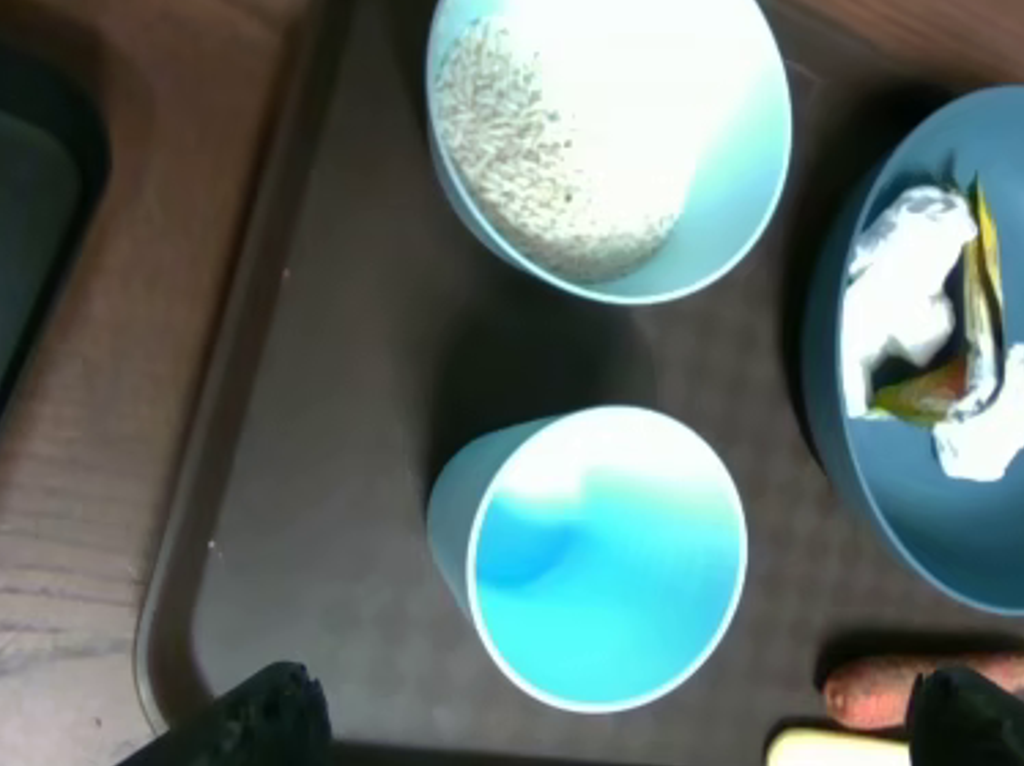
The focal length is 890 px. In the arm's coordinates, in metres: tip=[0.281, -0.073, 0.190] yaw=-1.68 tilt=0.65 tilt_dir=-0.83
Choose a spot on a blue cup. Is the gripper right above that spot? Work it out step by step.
Blue cup: pixel (587, 526)
Where the gripper would land: (317, 518)
Offset right in the picture ≈ 0.086 m
Offset up in the picture ≈ -0.005 m
Picture right, in the arm's axes = (cos(yaw), sin(yaw)) = (cos(-1.68), sin(-1.68)) = (-0.109, -0.994)
Picture up, in the arm's axes = (-sin(yaw), cos(yaw)) = (0.994, -0.109)
Move = offset right × picture right + offset up × picture up = 0.086 × (-0.109, -0.994) + (-0.005) × (0.994, -0.109) = (-0.014, -0.085) m
Target = tip + move = (0.281, -0.073) + (-0.014, -0.085) = (0.267, -0.158) m
Distance to move = √((-0.014)² + (-0.085)²) = 0.086 m
Lined up (within 0.02 m)? 0.086 ≥ 0.02, so no
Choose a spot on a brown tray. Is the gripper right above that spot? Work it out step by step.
Brown tray: pixel (398, 348)
Where the gripper would land: (317, 518)
Offset right in the picture ≈ 0.024 m
Offset up in the picture ≈ 0.053 m
Picture right, in the arm's axes = (cos(yaw), sin(yaw)) = (cos(-1.68), sin(-1.68)) = (-0.109, -0.994)
Picture up, in the arm's axes = (-sin(yaw), cos(yaw)) = (0.994, -0.109)
Move = offset right × picture right + offset up × picture up = 0.024 × (-0.109, -0.994) + 0.053 × (0.994, -0.109) = (0.050, -0.030) m
Target = tip + move = (0.281, -0.073) + (0.050, -0.030) = (0.331, -0.103) m
Distance to move = √(0.050² + (-0.030)²) = 0.058 m
Lined up (within 0.02 m)? 0.058 ≥ 0.02, so no
